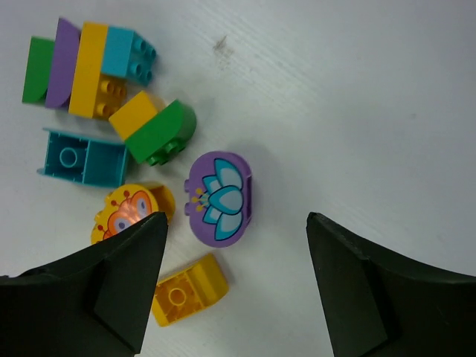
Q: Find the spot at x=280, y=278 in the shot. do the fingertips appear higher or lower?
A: Higher.
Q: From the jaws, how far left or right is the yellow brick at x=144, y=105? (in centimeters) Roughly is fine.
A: 6 cm to the left.
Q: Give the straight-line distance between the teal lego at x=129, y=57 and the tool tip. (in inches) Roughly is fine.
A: 5 in.
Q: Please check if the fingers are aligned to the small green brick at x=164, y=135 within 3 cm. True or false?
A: False.
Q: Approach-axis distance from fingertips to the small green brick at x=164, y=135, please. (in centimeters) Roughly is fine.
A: 6 cm.
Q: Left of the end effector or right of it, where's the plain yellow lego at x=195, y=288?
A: Left.
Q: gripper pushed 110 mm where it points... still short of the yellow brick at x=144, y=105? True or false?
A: False.
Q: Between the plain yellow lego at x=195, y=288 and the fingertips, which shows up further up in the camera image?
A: The fingertips.
